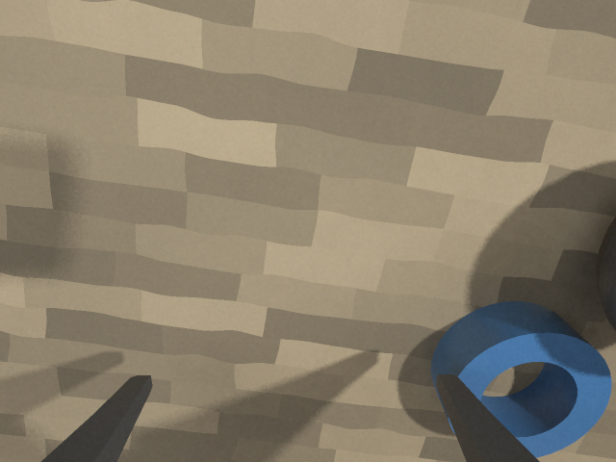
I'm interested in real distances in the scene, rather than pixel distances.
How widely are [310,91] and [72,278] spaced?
0.335ft

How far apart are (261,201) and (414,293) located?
0.204 feet

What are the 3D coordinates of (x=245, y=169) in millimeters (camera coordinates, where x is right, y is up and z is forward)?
(-19, 19, 125)

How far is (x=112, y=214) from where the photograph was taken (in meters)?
0.130

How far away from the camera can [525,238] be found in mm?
133

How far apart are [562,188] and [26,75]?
0.543 ft

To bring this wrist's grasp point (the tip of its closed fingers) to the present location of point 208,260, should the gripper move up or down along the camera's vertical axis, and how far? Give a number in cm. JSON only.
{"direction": "up", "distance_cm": 3.5}

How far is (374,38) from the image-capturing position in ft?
0.367

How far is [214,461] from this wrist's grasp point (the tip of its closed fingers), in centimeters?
7.8

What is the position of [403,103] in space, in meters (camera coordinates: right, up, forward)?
(0.028, 0.038, 0.118)

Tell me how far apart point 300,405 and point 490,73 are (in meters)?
0.134

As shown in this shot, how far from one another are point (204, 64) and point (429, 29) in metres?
0.064

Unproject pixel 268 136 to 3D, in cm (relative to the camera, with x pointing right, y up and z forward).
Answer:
(-1.2, 2.9, 12.1)

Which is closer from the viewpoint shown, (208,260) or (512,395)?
(208,260)

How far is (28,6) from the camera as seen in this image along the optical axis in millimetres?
109

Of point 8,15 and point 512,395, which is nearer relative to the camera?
point 8,15

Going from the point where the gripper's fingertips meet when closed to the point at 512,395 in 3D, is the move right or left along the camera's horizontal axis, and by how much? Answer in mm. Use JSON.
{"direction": "right", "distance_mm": 84}

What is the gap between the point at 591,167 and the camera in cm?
12.5

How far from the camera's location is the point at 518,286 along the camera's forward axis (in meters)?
0.140

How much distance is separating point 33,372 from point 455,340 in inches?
6.18

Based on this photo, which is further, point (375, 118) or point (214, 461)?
point (214, 461)

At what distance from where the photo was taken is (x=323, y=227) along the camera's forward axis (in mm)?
132

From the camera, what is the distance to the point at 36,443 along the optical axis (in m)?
0.164

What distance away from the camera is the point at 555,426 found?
0.450ft

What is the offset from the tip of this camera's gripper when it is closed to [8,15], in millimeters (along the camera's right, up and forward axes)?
(-78, 104, -12)
